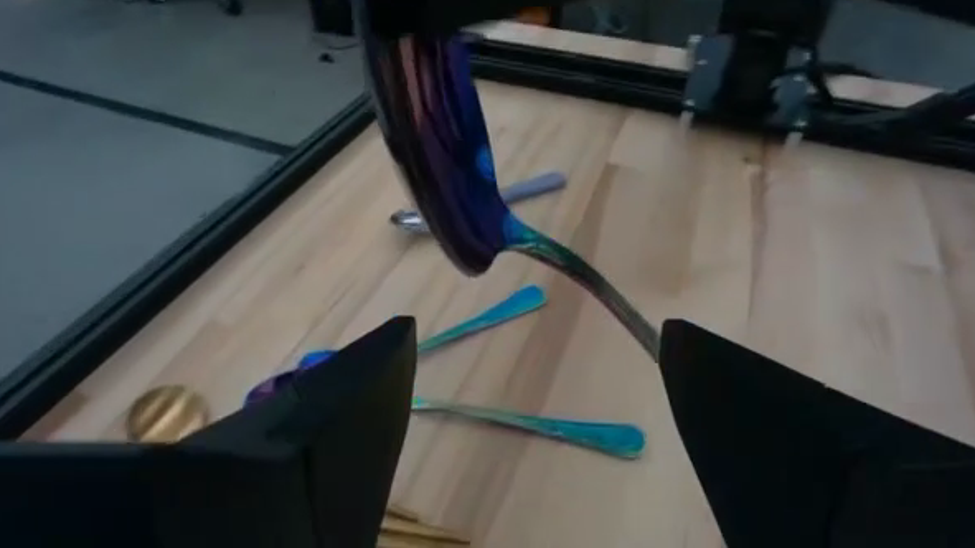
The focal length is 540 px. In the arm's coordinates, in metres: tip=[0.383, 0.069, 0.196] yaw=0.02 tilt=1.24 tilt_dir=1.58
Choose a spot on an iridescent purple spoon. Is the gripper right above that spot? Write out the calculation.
Iridescent purple spoon: at (451, 170)
Going straight down, the gripper lands: below the image
Offset right in the image ≈ -0.020 m
Offset up in the image ≈ 0.016 m
Image right, in the arm's axes = (cos(yaw), sin(yaw)) = (cos(0.02), sin(0.02)) = (1.000, 0.020)
Image up, in the arm's axes = (-sin(yaw), cos(yaw)) = (-0.020, 1.000)
Move = offset right × image right + offset up × image up = -0.020 × (1.000, 0.020) + 0.016 × (-0.020, 1.000) = (-0.020, 0.016) m
Target = tip + move = (0.383, 0.069) + (-0.020, 0.016) = (0.363, 0.085) m
Length of the move = √((-0.020)² + 0.016²) = 0.026 m
Lined up (within 0.02 m)? 0.026 ≥ 0.02, so no
